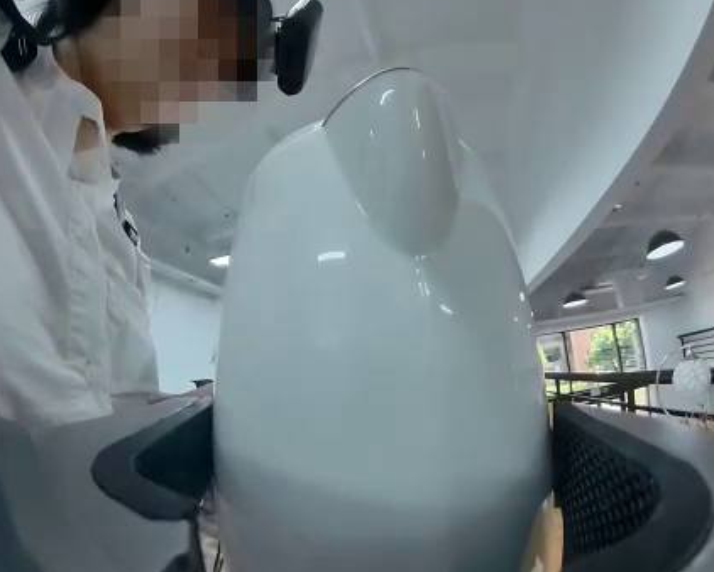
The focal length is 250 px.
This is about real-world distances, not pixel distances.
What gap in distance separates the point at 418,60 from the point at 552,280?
5.649m

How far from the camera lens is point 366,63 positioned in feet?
6.362

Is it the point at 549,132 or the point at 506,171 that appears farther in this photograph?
the point at 506,171

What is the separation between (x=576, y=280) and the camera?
15.993 ft

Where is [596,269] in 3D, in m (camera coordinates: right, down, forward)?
(5.638, -0.354, 4.639)

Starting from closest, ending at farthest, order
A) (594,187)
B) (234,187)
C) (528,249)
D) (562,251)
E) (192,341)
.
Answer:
(594,187), (562,251), (528,249), (234,187), (192,341)

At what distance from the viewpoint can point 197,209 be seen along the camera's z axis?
12.641 ft

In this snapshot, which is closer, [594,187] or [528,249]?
[594,187]

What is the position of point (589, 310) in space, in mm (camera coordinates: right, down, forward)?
(5857, 657, 5047)

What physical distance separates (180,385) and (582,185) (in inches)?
234.91

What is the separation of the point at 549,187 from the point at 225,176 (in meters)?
3.952

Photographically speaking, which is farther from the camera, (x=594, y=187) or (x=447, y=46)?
(x=447, y=46)

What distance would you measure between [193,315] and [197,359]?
842 mm

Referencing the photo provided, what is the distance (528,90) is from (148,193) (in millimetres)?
5275

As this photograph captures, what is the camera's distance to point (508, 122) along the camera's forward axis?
234.6cm

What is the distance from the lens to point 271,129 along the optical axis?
2.631m

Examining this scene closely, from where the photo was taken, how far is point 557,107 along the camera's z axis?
56.07 inches

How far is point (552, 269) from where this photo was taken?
96.06 inches

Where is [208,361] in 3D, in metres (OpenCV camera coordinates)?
(-2.911, 1.481, 4.579)

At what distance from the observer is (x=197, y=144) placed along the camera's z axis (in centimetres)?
272.6

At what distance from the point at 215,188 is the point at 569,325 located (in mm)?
8034

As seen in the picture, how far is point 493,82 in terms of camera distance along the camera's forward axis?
196.4 cm

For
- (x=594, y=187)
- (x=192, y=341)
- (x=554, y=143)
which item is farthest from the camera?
(x=192, y=341)
